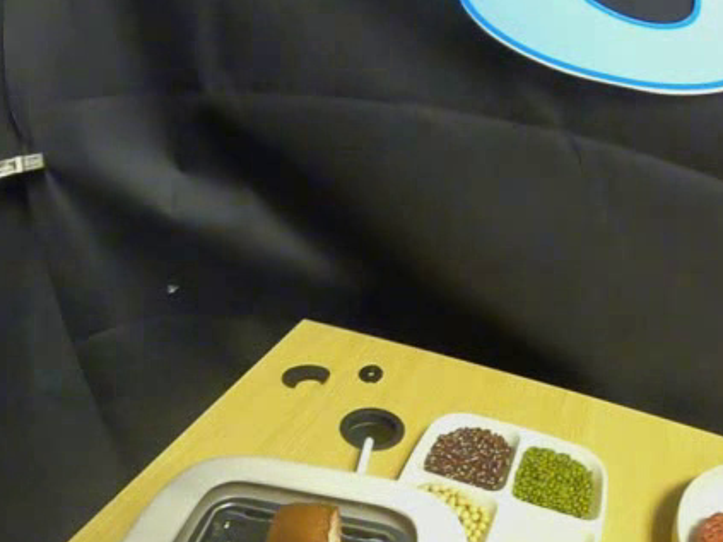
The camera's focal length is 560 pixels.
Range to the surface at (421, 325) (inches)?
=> Depth: 24.8 inches.
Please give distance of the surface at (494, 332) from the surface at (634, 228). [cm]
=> Looks like 20.2 centimeters.
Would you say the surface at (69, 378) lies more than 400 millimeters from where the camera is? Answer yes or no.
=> Yes.
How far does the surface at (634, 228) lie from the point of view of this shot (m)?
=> Approximately 0.492 meters.
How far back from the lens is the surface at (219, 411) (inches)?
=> The camera is 18.7 inches from the surface at (219, 411).
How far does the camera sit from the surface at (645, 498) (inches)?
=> 15.2 inches from the camera.
